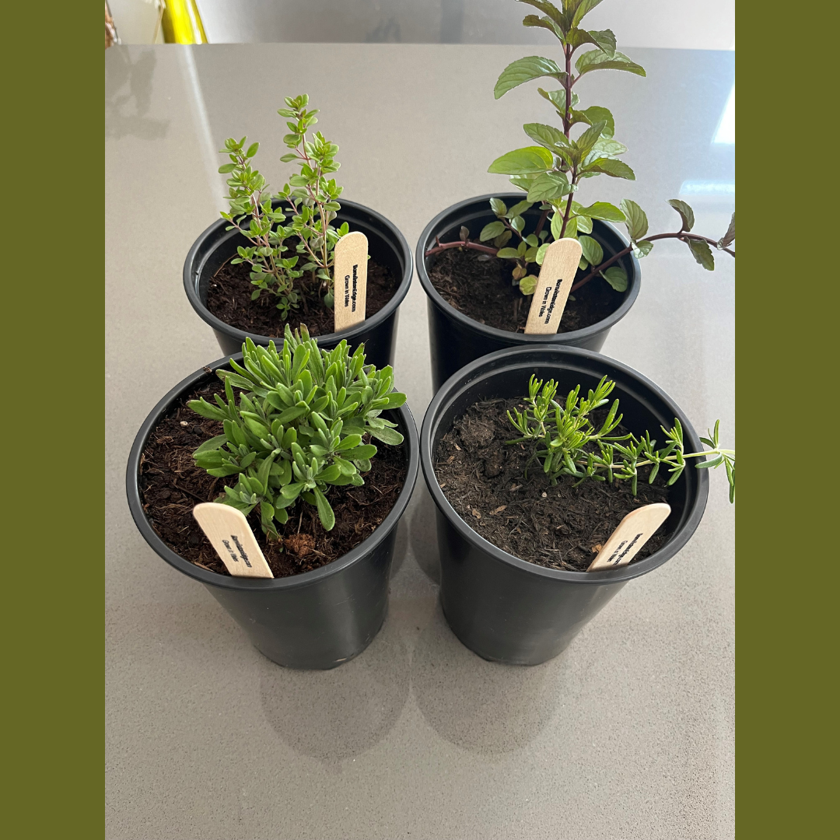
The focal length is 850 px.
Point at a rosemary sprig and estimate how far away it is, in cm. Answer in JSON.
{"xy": [599, 445], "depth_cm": 40.3}
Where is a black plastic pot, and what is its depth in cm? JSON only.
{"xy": [516, 585], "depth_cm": 38.0}
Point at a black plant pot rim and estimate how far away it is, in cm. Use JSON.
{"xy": [256, 582], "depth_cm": 35.4}
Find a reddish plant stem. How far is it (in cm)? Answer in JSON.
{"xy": [645, 239], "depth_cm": 44.2}
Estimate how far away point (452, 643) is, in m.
0.467
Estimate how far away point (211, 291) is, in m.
0.479
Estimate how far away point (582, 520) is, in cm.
40.1
